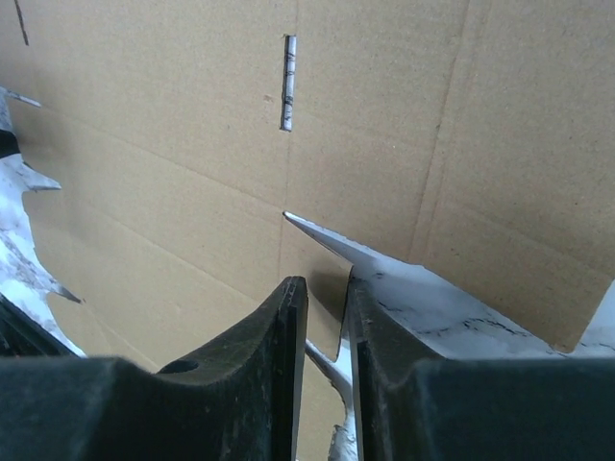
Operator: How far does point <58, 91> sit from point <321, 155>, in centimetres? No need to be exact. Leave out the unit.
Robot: 17
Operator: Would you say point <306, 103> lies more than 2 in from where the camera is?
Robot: yes
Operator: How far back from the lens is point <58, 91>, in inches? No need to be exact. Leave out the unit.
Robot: 9
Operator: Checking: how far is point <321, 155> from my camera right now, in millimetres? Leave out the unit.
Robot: 139
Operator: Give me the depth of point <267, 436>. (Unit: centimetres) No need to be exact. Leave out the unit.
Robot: 7
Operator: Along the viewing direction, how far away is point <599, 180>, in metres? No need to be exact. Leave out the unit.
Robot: 0.09
